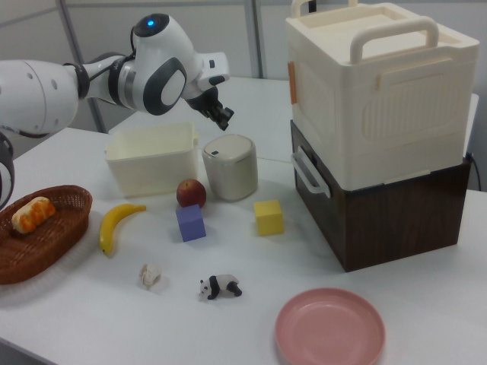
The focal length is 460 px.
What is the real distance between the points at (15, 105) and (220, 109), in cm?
49.5
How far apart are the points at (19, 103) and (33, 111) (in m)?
0.023
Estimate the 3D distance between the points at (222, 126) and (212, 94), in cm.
13.8
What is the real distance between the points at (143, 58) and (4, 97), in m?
0.290
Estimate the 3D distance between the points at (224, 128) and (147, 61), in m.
0.334
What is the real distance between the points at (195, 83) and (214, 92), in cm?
8.0
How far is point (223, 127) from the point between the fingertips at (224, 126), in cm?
1.5
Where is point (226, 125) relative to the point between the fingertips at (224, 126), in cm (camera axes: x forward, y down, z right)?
-1.5, 0.0, 0.6
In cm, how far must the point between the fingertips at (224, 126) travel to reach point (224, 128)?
1.8
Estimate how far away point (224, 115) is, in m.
1.045
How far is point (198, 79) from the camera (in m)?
0.936
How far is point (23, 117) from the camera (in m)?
0.629
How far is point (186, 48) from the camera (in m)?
0.875
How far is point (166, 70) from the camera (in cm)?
84.3
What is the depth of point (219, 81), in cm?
95.5
